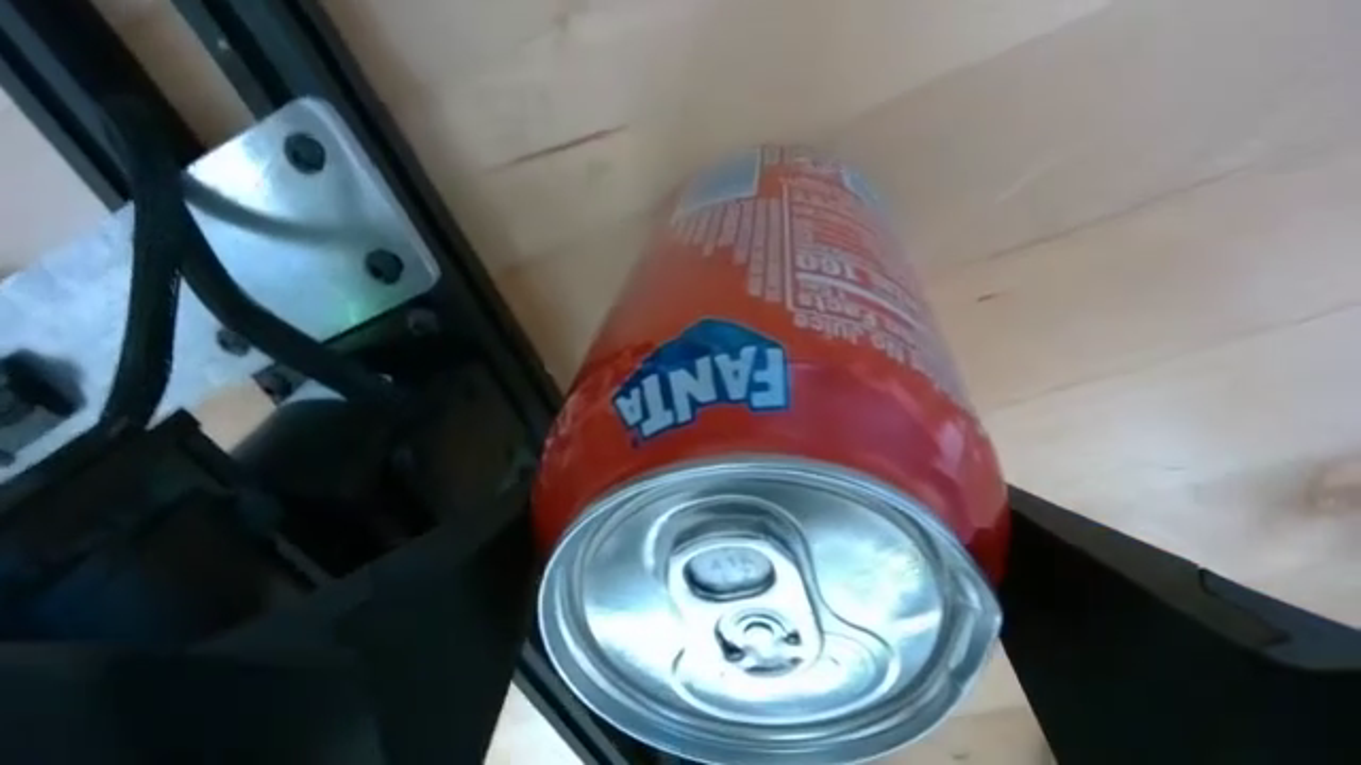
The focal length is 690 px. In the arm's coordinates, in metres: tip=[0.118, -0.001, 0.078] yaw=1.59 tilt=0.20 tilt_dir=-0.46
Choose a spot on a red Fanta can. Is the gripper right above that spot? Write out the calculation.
Red Fanta can: at (766, 428)
Going straight down, the gripper lands at: (750, 509)
Error right in the picture ~ 0.002 m
Error up in the picture ~ 0.029 m
Picture right, in the arm's axes = (cos(yaw), sin(yaw)) = (cos(1.59), sin(1.59)) = (-0.019, 1.000)
Picture up, in the arm's axes = (-sin(yaw), cos(yaw)) = (-1.000, -0.019)
Move = error right * picture right + error up * picture up = 0.002 * (-0.019, 1.000) + 0.029 * (-1.000, -0.019) = (-0.029, 0.001) m
Target = tip + move = (0.118, -0.001) + (-0.029, 0.001) = (0.089, 0.000) m
Distance to move = sqrt((-0.029)**2 + 0.001**2) = 0.029 m
Lined up (within 0.02 m)? 0.029 >= 0.02, so no
